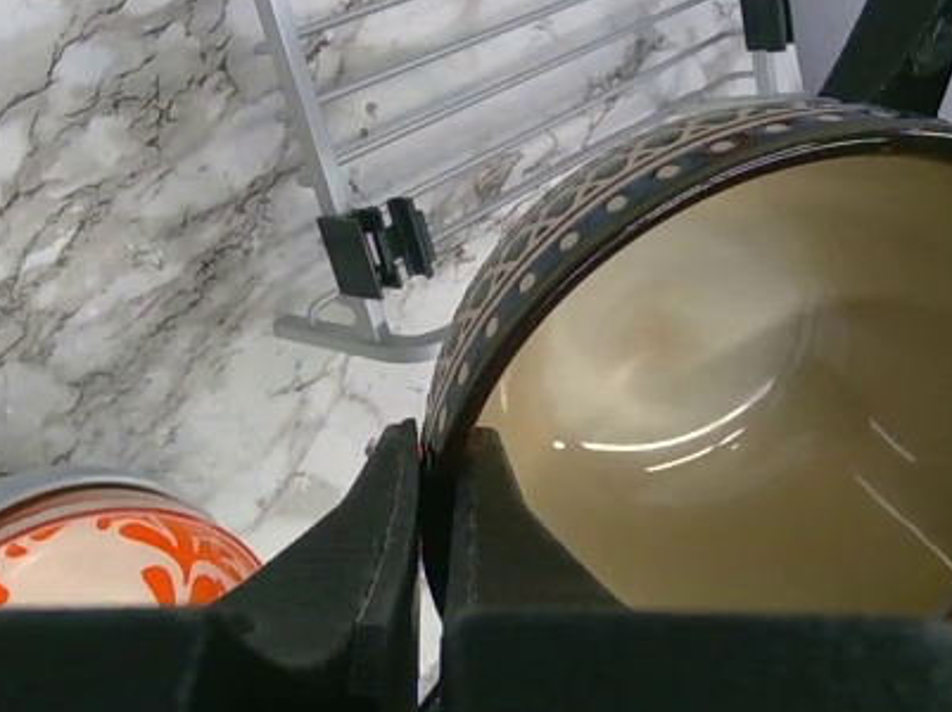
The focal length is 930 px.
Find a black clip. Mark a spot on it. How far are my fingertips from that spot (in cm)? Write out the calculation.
Where the fingertips would meet: pixel (447, 448), depth: about 14.9 cm
Black clip: pixel (373, 252), depth: about 32.4 cm
Ahead = object depth - fingertip depth = 32.4 - 14.9 = 17.5 cm
Right of the fingertips: about -3.4 cm
Down from the fingertips: about -4.6 cm
Total distance = sqrt(ahead^2 + right^2 + down^2) = sqrt(17.5^2 + (-3.4)^2 + (-4.6)^2) = 18.4 cm
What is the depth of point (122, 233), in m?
0.337
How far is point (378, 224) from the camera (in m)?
0.319
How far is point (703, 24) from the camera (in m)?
0.589
